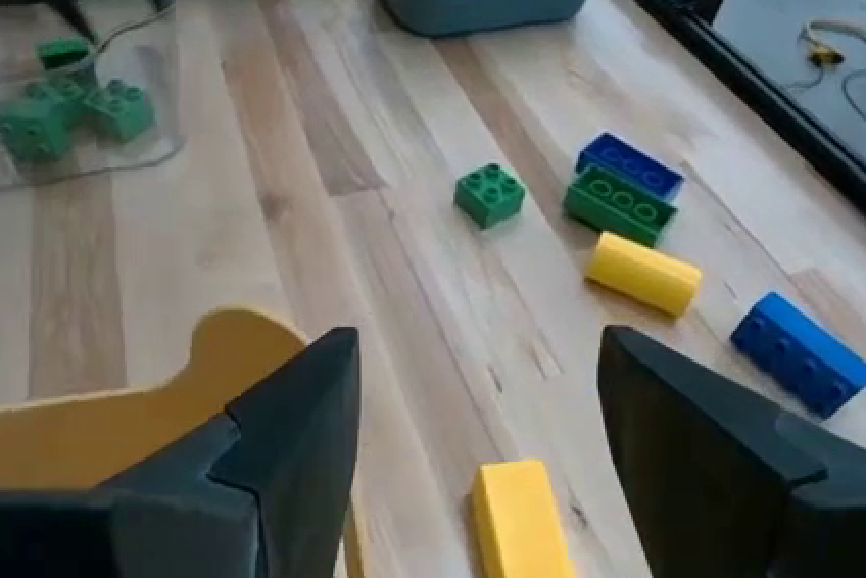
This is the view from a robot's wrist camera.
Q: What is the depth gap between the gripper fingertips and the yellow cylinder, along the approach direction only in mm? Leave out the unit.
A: 256
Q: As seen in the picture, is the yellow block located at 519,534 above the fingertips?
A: no
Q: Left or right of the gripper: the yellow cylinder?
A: right
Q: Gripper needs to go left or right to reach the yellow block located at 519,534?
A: right
